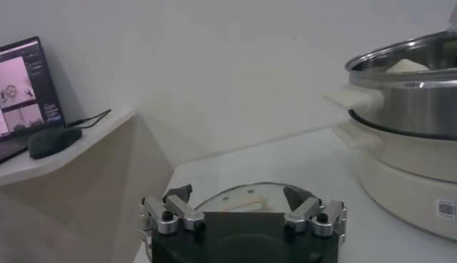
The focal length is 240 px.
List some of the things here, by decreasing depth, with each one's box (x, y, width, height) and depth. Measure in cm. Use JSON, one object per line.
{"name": "laptop", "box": [0, 36, 65, 127], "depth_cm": 63.1}
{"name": "black computer mouse", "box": [29, 127, 53, 32], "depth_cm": 42.1}
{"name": "white electric steamer pot", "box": [326, 26, 131, 213], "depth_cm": 26.1}

